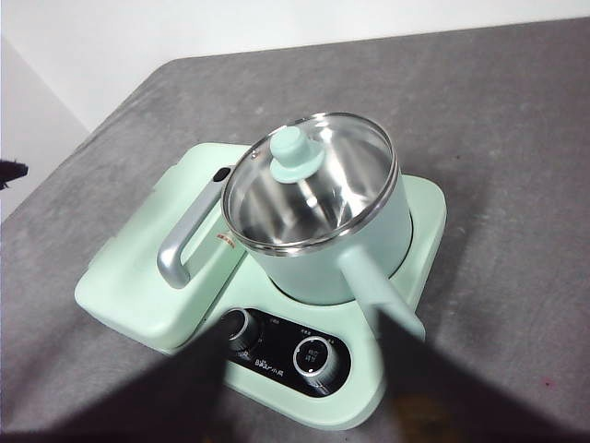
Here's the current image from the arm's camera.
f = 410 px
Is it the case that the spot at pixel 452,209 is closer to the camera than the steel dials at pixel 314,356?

no

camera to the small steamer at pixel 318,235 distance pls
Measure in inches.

I'd say 12.2 inches.

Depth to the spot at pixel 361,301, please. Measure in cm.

Around 29.4 centimeters.

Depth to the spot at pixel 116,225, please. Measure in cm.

Approximately 66.4 centimeters.

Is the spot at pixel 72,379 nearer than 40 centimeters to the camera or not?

no

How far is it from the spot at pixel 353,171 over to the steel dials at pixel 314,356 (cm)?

15.4 centimeters

